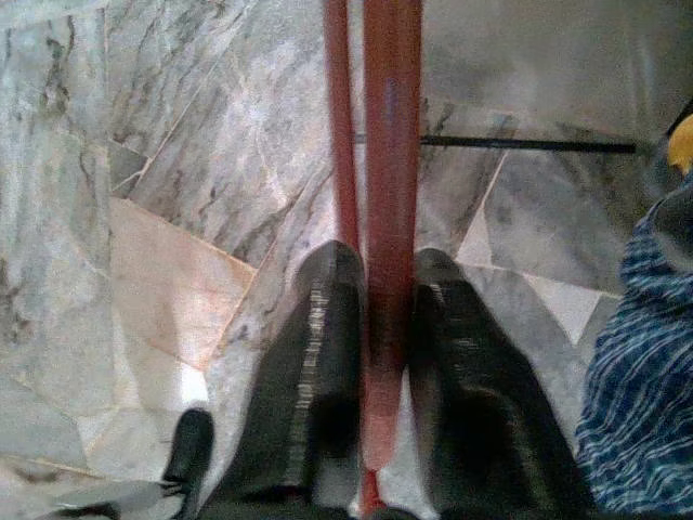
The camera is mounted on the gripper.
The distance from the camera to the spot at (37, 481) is 76 centimeters.
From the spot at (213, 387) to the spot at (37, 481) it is 34 centimeters.
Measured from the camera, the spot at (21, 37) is 95 centimeters away.
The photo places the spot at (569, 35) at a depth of 86 centimeters.
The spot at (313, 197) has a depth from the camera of 82 centimeters.
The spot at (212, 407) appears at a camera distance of 75 centimeters.
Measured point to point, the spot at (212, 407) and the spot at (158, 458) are 12 centimeters apart.
